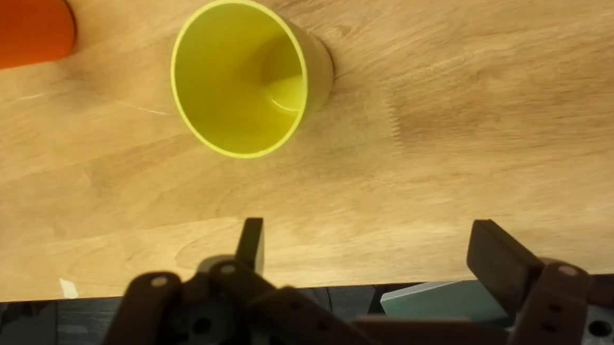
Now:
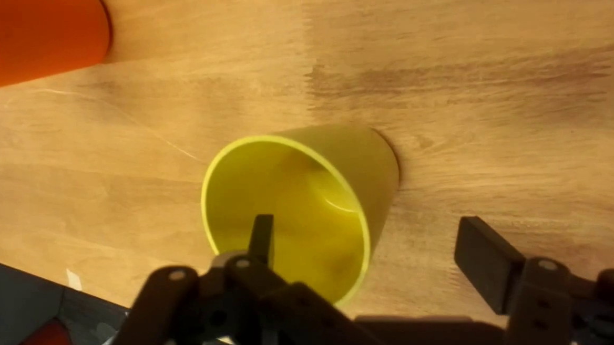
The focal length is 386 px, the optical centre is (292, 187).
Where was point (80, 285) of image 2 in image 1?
[75, 292]
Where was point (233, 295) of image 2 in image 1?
on the gripper
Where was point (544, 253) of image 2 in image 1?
[455, 90]
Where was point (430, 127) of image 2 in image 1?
[346, 16]
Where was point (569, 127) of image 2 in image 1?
out of view
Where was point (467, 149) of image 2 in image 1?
[376, 23]
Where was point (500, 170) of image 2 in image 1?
[404, 32]
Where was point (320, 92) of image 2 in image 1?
hidden
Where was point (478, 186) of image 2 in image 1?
[393, 51]
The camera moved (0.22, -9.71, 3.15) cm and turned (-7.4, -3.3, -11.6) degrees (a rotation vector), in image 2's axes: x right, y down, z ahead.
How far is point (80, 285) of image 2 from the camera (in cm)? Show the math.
In image 1: (75, 292)
Lens distortion: small
Corrected for the turn = (75, 292) rotated by (7.4, 3.3, 11.6) degrees = (96, 197)
Shift in y = 197 - 285 = -88 px
Pixels from centre = 197 - 187 = 10 px
Depth = (focal length * move down - pixels from centre * move ahead) / shift = (386 * (-9.71) - 10 * 3.15) / (-88) = (-3748.06 - 31.5) / (-88) = -3779.56 / (-88) = 42.9 cm
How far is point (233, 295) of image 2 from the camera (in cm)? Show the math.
In image 1: it moves with the camera, so can't triangulate
Depth: about 11.2 cm
